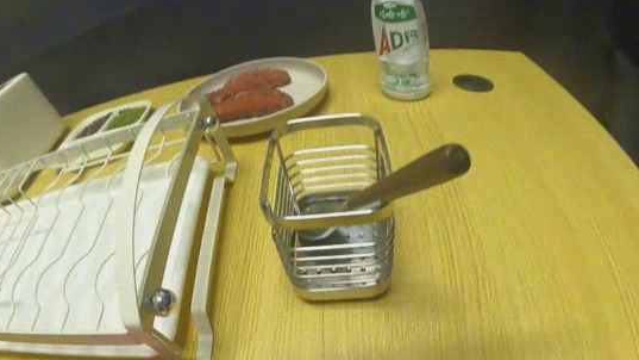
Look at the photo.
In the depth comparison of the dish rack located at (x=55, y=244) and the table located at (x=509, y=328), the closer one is the table.
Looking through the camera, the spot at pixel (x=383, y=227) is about 9 in away.
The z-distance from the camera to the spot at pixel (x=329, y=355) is 8 in.
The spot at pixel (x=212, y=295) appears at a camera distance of 11 in.
